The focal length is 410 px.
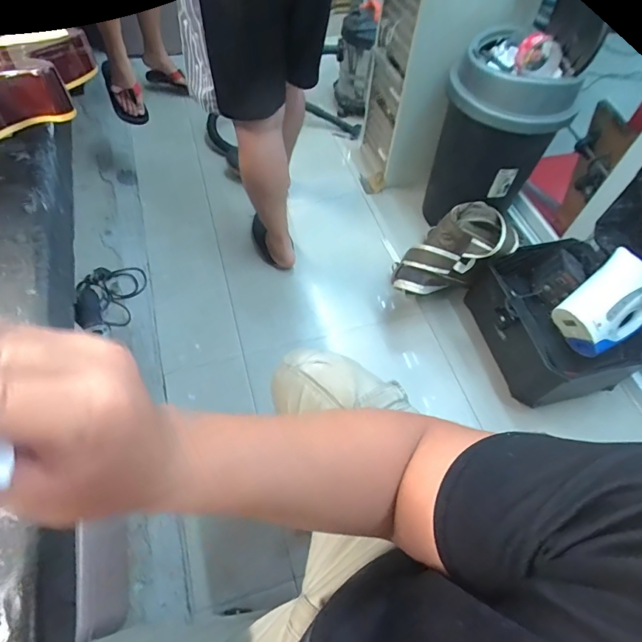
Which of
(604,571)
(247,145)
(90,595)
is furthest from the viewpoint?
(247,145)

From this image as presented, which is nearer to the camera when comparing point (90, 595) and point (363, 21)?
point (90, 595)

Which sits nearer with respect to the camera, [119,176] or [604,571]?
[604,571]

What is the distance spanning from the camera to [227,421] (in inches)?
11.45

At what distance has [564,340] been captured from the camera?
3.674ft

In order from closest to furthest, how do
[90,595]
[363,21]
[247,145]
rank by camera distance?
[90,595] < [247,145] < [363,21]

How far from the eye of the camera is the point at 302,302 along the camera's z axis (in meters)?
1.37

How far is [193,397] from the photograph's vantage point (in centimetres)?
118.3

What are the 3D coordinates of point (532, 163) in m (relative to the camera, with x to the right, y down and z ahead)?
(0.720, -0.537, 1.409)

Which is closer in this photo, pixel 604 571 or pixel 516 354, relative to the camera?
pixel 604 571

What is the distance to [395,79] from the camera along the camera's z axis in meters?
1.44

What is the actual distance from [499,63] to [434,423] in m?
1.29

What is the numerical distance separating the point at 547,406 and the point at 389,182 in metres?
1.03

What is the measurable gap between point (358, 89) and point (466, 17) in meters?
0.85

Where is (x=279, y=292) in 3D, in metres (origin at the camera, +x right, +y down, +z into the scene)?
(-0.140, -0.096, 1.390)

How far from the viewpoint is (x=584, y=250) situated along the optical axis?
4.212ft

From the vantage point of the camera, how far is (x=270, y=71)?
970mm

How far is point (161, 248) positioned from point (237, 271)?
301 mm

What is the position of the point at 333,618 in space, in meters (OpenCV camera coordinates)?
(0.011, 0.255, 0.354)

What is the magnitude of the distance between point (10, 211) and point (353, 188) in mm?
1303

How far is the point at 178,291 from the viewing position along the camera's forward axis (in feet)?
4.50

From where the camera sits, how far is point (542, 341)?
3.597 ft

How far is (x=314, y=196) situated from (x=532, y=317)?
89.7cm
